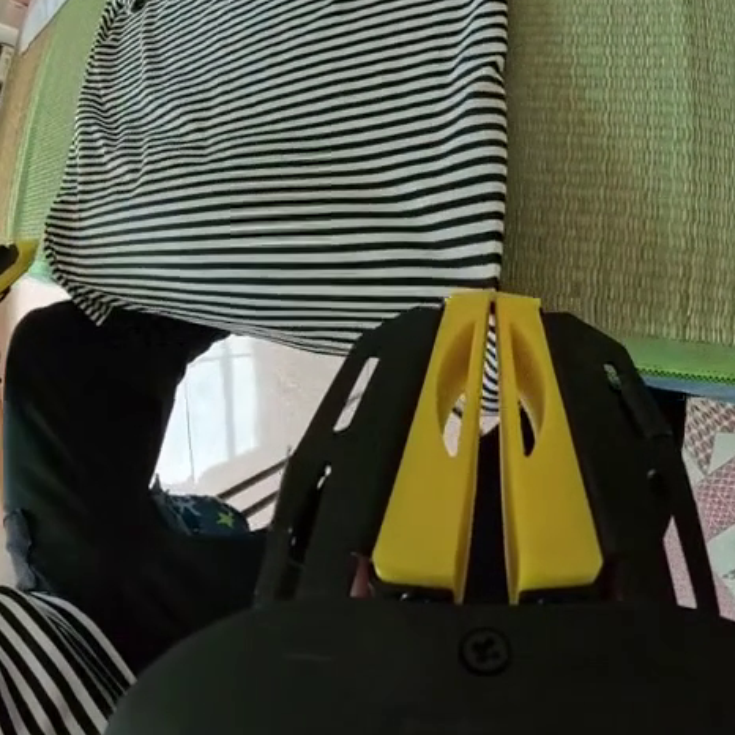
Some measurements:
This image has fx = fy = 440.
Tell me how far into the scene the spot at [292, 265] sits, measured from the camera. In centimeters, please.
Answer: I'd estimate 31.4 cm.
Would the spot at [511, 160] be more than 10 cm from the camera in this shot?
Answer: Yes.
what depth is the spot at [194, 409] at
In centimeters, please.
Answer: 148.9 cm, roughly.
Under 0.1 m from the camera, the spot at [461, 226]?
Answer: No.
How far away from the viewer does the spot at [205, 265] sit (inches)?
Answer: The spot at [205, 265] sits about 14.6 in away.
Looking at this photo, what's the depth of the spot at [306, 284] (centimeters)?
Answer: Roughly 30.8 cm from the viewpoint.
